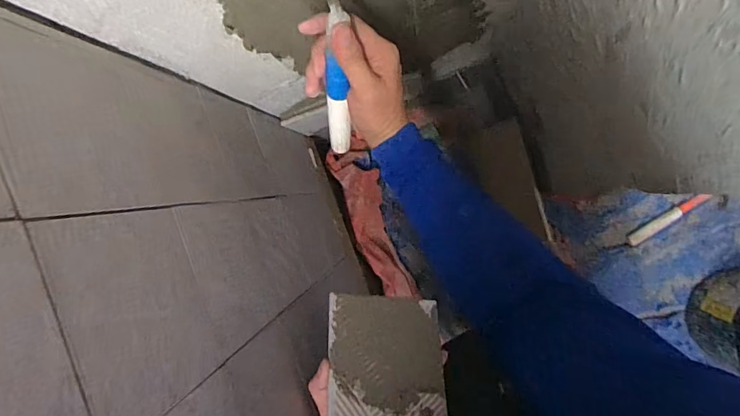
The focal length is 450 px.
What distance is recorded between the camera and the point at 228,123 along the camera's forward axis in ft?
2.080

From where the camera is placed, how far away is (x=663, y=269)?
1.328 m

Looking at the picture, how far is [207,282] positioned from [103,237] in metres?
0.127

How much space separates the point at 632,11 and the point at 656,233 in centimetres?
110.3

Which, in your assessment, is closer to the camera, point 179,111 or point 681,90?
point 681,90

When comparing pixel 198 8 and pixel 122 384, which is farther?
pixel 198 8

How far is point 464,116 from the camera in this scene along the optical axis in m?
1.300

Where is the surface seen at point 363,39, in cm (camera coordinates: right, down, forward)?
(-0.5, -15.4, 41.0)

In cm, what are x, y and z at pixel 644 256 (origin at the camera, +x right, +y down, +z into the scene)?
(81.3, 14.4, 132.6)

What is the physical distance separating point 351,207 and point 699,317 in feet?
3.420

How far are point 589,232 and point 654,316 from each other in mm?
321

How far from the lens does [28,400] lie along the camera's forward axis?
236 millimetres

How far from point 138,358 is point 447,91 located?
1.115 meters

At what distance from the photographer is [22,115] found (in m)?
0.296

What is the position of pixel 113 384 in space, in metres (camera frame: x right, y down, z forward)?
(-0.161, 0.111, 0.292)

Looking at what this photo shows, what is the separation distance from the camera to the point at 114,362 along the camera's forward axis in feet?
0.980

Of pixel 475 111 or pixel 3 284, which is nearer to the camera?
pixel 3 284

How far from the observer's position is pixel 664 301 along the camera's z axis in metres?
1.328

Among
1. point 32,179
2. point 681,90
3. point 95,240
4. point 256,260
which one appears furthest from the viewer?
point 256,260

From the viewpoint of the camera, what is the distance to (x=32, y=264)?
0.869 ft

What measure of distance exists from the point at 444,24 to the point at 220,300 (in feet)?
1.773

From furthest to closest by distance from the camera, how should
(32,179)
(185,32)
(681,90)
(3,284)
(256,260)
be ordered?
(256,260) > (185,32) > (681,90) > (32,179) > (3,284)

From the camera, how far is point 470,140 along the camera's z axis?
52.24 inches
